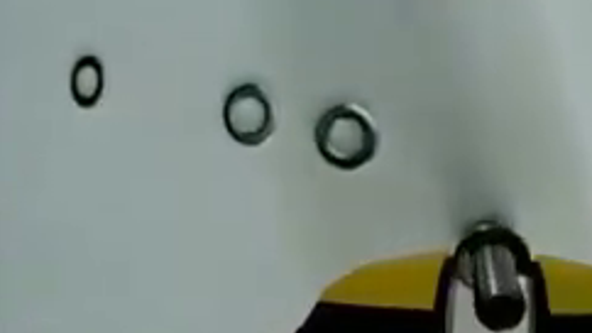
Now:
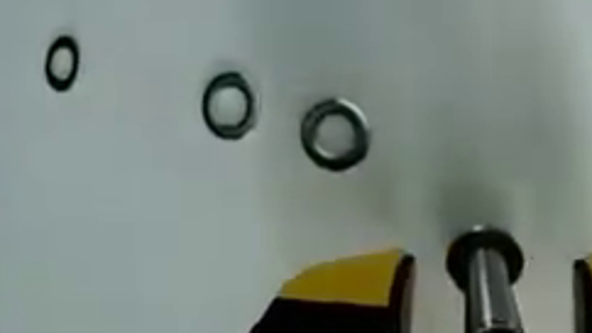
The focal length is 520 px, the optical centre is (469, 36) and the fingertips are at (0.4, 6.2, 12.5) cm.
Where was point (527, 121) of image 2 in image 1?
[522, 122]
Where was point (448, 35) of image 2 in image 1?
[444, 44]
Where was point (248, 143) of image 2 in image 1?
[266, 148]
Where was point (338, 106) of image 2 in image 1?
[348, 111]
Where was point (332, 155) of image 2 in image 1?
[344, 156]
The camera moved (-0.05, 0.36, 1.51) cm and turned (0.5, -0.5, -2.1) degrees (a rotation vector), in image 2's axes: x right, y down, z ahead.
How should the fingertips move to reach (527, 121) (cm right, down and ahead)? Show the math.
Same point in image 1: (522, 122)
Lens distortion: small
With the camera's turn undone = (522, 122) rotated by (-0.5, 0.5, 2.1) degrees = (523, 129)
Shift in y = 129 - 121 = 8 px, too small to triangulate
Depth ≈ 13.5 cm
Right of the camera = (x - centre x) × depth / focal length = (527 - 469) × 13.5 / 520 = 1.5 cm
Down from the camera = (y - centre y) × depth / focal length = (121 - 36) × 13.5 / 520 = 2.2 cm
Offset = (right, down, depth) - fingertips = (1.5, 2.2, 13.5) - (0.4, 6.2, 12.5) = (1.1, -4.0, 1.0) cm
Would the fingertips close on that exact spot? no
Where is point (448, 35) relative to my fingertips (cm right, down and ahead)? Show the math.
Same point in image 1: (444, 44)
Lens distortion: small
With the camera's turn undone = (444, 44) rotated by (-0.5, 0.5, 2.1) degrees = (448, 48)
Shift in y = 48 - 35 = 13 px
Pixels from centre = 48 - 36 = 12 px
Depth = (focal length × move down - pixels from centre × move ahead) / shift = (520 × 0.36 - 12 × 1.51) / 13 = (187.2 - 18.12) / 13 = 169.08 / 13 = 13.0 cm
Right of the camera = (x - centre x) × depth / focal length = (448 - 469) × 13.0 / 520 = -0.5 cm
Down from the camera = (y - centre y) × depth / focal length = (35 - 36) × 13.0 / 520 = 0.0 cm
Offset = (right, down, depth) - fingertips = (-0.5, 0.0, 13.0) - (0.4, 6.2, 12.5) = (-0.9, -6.2, 0.5) cm
Would the fingertips close on that exact spot? no
